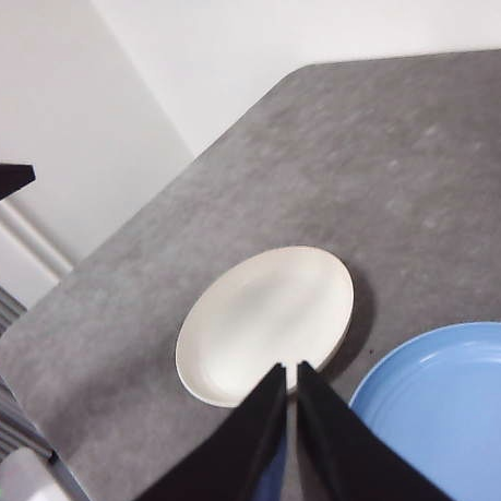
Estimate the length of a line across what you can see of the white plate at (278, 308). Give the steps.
Real size ≈ 19.5 cm
Edges: (184, 385), (344, 267)
Size in the image = √((344 - 184)² + (385 - 267)²) = 199 px
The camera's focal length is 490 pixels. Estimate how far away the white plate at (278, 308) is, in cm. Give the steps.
Distance from the camera = focal length · real size / size in the image = 490 · 19.5 / 199 = 48.0 cm
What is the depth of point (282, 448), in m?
0.11
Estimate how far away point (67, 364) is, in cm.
63.0
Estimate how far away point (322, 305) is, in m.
0.49
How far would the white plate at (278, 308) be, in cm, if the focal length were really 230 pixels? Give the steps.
Distance from the camera = focal length · real size / size in the image = 230 · 19.5 / 199 = 22.5 cm
